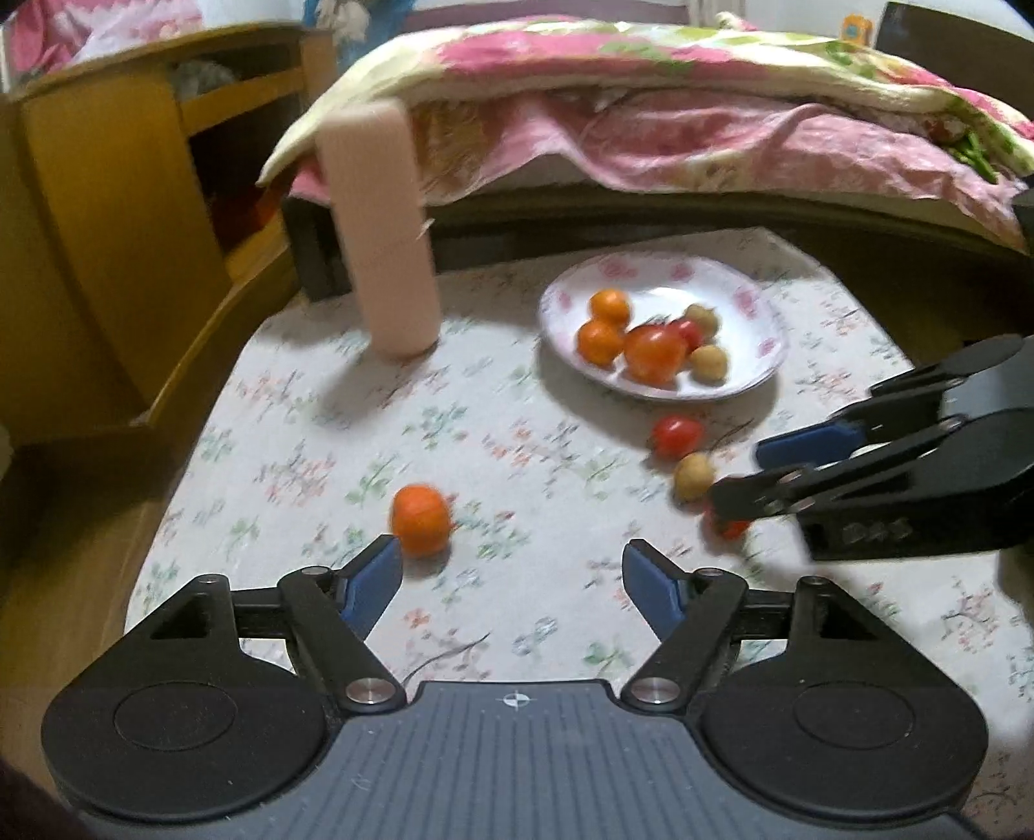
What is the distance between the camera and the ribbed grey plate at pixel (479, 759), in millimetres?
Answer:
Depth: 46 millimetres.
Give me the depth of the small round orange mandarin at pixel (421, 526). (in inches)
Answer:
The small round orange mandarin at pixel (421, 526) sits about 9.0 inches away.
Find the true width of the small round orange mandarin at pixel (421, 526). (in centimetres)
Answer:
That'd be about 3.0 centimetres.
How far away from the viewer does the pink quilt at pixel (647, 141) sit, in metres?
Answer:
0.339 metres, roughly.
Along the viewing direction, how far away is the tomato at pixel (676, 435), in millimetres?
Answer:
Close to 267 millimetres.
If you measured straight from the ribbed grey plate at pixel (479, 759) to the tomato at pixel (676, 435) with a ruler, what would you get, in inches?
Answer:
About 9.6 inches, straight-line.
